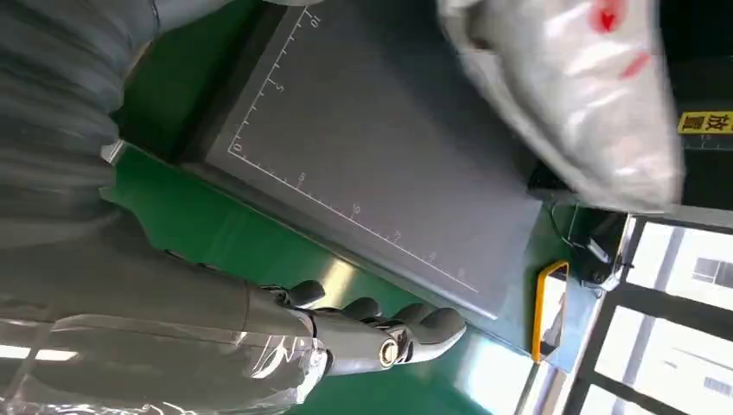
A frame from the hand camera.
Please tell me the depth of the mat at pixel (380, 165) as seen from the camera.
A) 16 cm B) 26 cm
B
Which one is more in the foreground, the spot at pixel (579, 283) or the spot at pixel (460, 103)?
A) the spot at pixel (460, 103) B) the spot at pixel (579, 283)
A
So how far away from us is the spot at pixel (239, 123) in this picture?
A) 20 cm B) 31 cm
A
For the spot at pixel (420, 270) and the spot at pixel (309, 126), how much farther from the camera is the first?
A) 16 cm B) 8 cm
B
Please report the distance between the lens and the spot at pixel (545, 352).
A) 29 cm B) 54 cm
B
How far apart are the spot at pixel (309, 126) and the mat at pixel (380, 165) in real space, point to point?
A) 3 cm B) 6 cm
B
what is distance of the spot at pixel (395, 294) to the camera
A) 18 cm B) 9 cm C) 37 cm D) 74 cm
C
